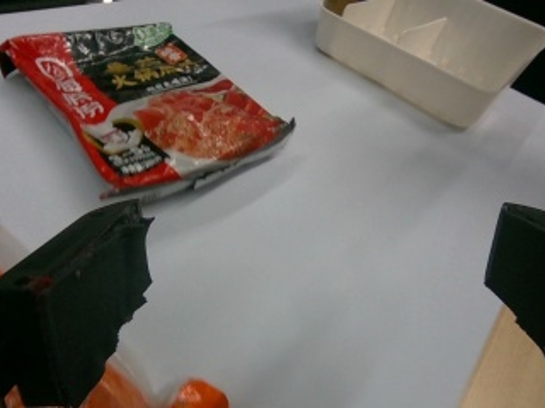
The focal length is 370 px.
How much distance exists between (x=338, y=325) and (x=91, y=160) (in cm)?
17.4

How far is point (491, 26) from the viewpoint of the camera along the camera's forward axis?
421mm

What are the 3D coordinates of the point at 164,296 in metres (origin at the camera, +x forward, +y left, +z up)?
(0.203, 0.059, -0.051)

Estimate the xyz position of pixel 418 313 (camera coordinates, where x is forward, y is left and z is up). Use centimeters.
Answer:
(22.7, -9.1, -6.8)

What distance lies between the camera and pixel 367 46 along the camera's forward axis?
40.0 cm

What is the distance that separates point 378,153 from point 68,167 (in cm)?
24.9

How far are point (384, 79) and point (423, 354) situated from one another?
0.304m

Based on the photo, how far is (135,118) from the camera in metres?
0.255

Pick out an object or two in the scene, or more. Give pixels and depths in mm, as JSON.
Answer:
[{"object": "white bin", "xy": [423, 77], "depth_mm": 377}, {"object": "red-and-black sauce packet", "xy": [149, 106], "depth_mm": 266}]

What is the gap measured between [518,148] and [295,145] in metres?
0.259

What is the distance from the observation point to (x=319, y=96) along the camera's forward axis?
15.03 inches

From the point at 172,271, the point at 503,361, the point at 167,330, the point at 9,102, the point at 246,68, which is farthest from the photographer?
the point at 246,68

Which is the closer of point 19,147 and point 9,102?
point 19,147

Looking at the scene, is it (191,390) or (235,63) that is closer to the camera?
(191,390)

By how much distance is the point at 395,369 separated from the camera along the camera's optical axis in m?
0.200

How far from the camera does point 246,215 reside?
0.253 meters

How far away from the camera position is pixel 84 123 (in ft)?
0.816

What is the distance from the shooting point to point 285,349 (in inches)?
7.70
